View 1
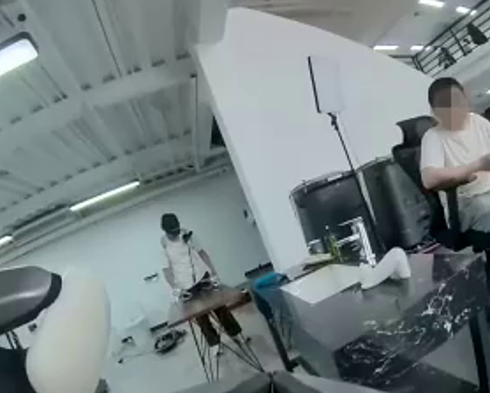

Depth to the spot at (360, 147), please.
~3.03m.
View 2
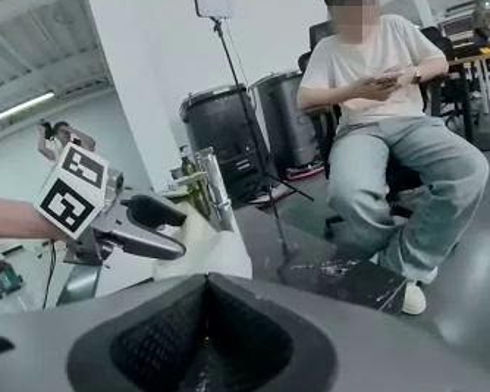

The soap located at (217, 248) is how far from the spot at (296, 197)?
~1.60m.
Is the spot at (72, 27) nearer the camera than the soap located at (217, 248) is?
Nope.
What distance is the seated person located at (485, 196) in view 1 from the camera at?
~1.02m.
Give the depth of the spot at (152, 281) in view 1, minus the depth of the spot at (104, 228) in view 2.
4.41m.
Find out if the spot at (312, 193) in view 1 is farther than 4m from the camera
Nope.
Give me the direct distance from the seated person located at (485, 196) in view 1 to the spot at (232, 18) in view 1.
~3.44m.
